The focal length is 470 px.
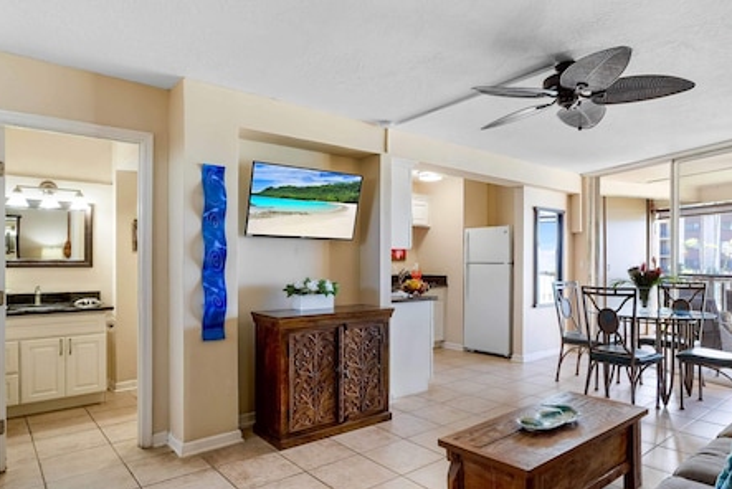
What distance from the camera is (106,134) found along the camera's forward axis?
10.0 feet

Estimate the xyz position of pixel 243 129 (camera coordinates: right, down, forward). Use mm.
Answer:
(-861, -807, 3375)

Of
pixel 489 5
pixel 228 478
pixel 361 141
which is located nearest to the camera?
pixel 489 5

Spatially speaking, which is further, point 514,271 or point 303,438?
point 514,271

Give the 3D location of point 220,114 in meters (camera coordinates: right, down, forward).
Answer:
(-0.97, -0.87, 3.22)

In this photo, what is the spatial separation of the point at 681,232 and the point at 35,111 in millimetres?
5815

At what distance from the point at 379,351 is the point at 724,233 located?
385 centimetres

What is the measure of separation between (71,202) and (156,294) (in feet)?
6.65

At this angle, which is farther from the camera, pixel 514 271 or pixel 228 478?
pixel 514 271

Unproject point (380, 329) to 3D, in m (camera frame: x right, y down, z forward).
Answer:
(0.12, 0.67, 3.65)

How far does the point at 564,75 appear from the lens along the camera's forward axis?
2.37 metres

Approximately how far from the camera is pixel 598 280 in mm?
6058

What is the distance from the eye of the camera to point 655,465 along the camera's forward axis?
110 inches

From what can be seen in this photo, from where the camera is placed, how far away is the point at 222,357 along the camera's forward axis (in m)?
3.16

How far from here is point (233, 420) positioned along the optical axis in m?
3.21

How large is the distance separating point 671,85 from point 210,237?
2753mm

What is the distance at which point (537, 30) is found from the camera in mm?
2416

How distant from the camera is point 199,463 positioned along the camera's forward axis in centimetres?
288

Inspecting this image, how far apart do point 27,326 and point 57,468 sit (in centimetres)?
135

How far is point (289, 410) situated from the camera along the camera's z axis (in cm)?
314

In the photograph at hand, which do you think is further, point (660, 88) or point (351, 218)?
point (351, 218)

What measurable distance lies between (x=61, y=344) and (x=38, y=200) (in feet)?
4.62

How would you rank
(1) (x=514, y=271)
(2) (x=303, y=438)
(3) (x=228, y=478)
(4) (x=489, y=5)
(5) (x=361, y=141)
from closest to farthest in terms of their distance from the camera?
(4) (x=489, y=5), (3) (x=228, y=478), (2) (x=303, y=438), (5) (x=361, y=141), (1) (x=514, y=271)
